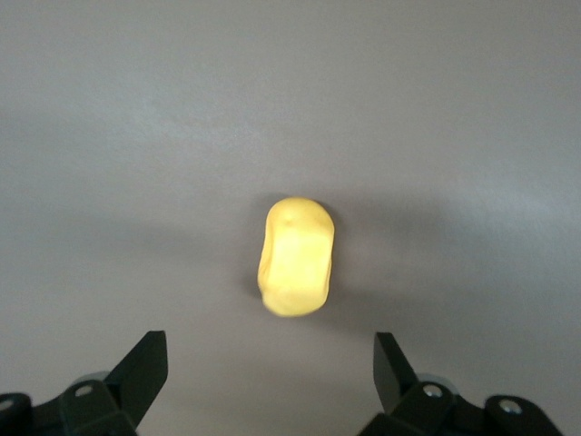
**Question:** Could you tell me whether the yellow potato @ (295,259) would fit into a gap 11 centimetres wide?
1. Yes
2. No
**Answer:** 1

**Question:** Estimate the camera's range to the yellow potato @ (295,259).
1. 35.4 centimetres
2. 22.3 centimetres
3. 8.8 centimetres
4. 14.0 centimetres
**Answer:** 2

**Question:** how long is the thing, the yellow potato @ (295,259)
1. 4.7 centimetres
2. 7.8 centimetres
**Answer:** 2

